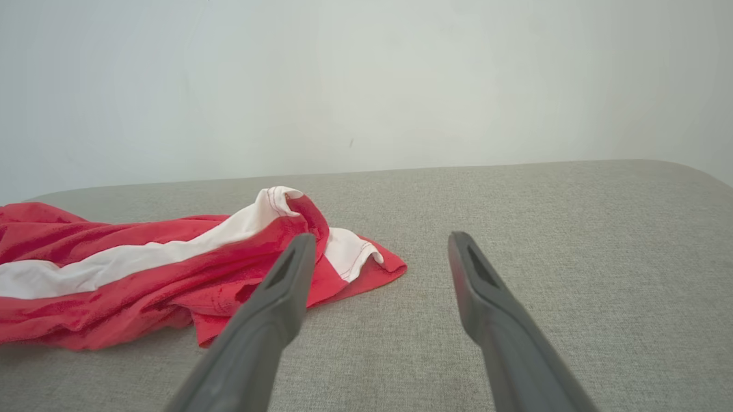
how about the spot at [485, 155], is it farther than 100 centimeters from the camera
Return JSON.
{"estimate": false}
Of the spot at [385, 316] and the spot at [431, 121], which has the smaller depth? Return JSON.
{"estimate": "spot at [385, 316]"}
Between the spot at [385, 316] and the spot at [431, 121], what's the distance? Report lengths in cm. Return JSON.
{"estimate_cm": 44.2}
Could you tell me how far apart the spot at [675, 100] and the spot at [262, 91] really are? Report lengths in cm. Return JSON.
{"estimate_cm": 69.4}
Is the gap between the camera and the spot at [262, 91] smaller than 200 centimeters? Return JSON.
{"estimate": true}
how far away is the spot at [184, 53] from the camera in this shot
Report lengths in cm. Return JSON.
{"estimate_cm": 61.4}
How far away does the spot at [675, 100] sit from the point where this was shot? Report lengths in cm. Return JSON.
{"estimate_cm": 50.9}
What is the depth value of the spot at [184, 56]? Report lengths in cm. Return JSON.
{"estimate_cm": 61.6}
